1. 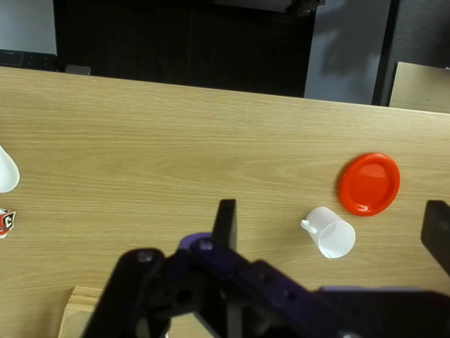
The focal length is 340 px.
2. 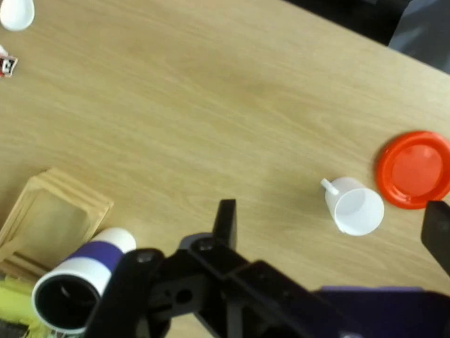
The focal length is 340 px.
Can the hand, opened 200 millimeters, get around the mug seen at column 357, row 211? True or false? true
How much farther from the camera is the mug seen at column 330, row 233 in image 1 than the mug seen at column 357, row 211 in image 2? 120 millimeters
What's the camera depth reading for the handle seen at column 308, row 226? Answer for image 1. 640 millimeters
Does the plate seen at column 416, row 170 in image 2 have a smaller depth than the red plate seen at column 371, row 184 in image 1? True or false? true
